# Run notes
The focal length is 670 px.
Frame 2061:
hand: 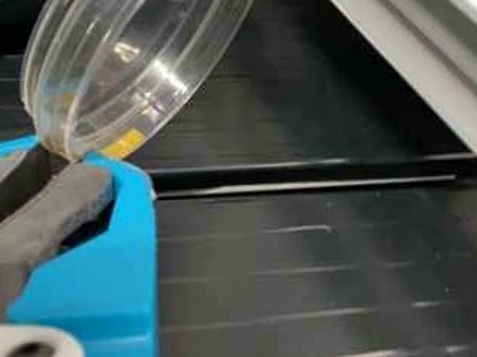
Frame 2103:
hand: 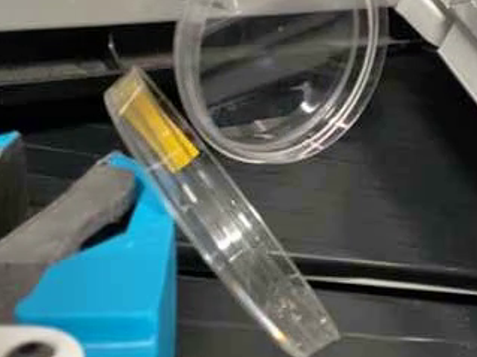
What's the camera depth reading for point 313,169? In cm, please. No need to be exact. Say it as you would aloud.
Twenty-six centimetres

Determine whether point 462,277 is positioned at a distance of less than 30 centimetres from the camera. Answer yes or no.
Yes

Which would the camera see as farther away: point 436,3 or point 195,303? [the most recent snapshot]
Point 436,3

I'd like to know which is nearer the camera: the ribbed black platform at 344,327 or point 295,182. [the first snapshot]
The ribbed black platform at 344,327

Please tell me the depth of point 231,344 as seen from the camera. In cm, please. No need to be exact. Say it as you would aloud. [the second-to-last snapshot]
Nineteen centimetres

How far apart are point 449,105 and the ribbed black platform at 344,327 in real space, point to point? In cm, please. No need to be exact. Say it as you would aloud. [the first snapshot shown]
Eight centimetres

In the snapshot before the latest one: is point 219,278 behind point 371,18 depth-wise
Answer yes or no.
No

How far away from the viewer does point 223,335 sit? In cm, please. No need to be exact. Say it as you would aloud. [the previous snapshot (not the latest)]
Nineteen centimetres

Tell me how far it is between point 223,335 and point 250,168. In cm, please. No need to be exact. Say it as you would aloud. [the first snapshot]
Six centimetres

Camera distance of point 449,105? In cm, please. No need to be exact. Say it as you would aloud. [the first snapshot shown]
Twenty-two centimetres

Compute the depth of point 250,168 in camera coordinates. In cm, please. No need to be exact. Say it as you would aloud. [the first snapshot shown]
Twenty-three centimetres

